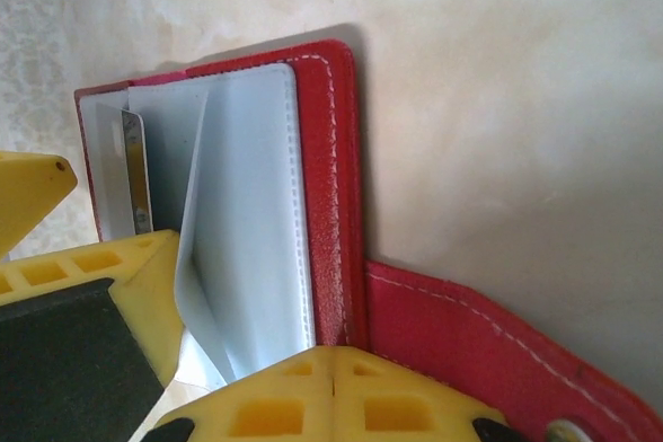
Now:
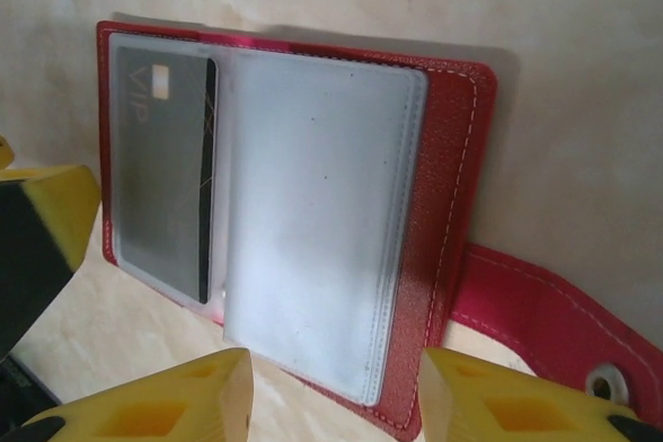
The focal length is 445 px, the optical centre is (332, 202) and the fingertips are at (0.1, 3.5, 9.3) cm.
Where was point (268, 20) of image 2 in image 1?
[189, 23]
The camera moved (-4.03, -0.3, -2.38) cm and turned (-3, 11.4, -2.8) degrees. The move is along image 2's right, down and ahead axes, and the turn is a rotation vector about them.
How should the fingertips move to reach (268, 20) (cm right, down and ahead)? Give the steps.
Same point in image 1: (189, 23)
Lens distortion: small
Corrected for the turn = (189, 23) rotated by (3, -11.4, 2.8) degrees = (89, -32)
Disparity in x = 89 − 268 = -179 px
Pixels from centre = 89 − 332 = -243 px
Depth = (focal length × move right − pixels from centre × move ahead) / disparity = (445 × (-4.03) − (-243) × (-2.38)) / (-179) = (-1793.35 − 578.34) / (-179) = -2371.69 / (-179) = 13.2 cm
Right of the camera = (x − centre x) × depth / focal length = (268 − 332) × 13.2 / 445 = -1.9 cm
Down from the camera = (y − centre y) × depth / focal length = (20 − 202) × 13.2 / 445 = -5.4 cm
From the fingertips = (right, down, depth) − fingertips = (-1.9, -5.4, 13.2) − (0.1, 3.5, 9.3) = (-2.0, -8.9, 3.9) cm
Between the fingers? no
